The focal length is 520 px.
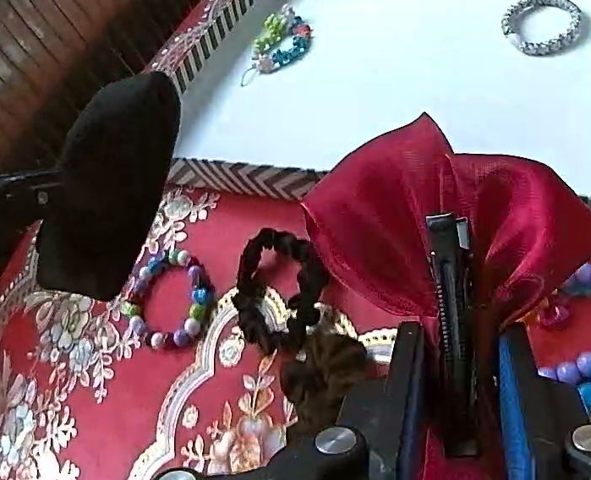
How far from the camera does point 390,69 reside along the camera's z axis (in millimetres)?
338

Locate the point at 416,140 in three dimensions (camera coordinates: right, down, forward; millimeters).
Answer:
(31, -26, 133)

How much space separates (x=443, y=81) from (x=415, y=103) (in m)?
0.024

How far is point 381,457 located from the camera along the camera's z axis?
79 millimetres

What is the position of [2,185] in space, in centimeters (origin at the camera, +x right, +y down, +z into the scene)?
(-11.0, -1.7, 17.0)

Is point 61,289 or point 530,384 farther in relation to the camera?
point 61,289

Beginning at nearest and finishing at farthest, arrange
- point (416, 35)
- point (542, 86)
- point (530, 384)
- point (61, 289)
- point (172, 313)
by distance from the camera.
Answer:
1. point (530, 384)
2. point (61, 289)
3. point (542, 86)
4. point (172, 313)
5. point (416, 35)

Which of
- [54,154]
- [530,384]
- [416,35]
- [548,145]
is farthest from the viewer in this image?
[54,154]

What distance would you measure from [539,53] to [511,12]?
44mm

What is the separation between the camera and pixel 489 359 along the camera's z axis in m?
0.107

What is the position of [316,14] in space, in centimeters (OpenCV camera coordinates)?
(1.0, -19.3, 42.4)

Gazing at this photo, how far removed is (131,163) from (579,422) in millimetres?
210

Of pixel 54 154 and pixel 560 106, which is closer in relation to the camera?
pixel 560 106

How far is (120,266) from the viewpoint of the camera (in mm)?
239

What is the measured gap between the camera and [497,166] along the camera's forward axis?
121mm

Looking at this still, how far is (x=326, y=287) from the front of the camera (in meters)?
0.273

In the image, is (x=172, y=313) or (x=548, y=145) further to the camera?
(x=172, y=313)

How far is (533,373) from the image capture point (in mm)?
92

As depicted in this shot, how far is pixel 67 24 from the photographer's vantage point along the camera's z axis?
0.575m

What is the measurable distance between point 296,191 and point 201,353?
108 mm

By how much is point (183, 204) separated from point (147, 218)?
0.419 ft

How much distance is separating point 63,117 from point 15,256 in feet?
0.697

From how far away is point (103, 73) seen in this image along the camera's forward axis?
63.5 centimetres
